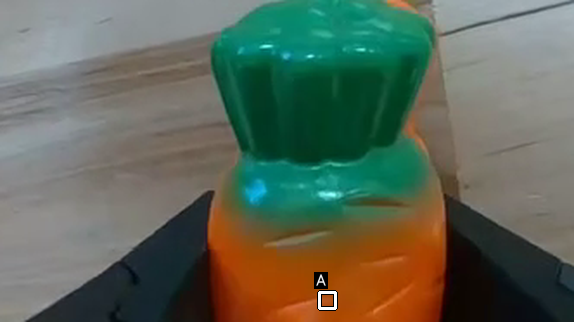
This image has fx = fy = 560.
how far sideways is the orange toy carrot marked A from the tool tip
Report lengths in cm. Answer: 0.4 cm left.
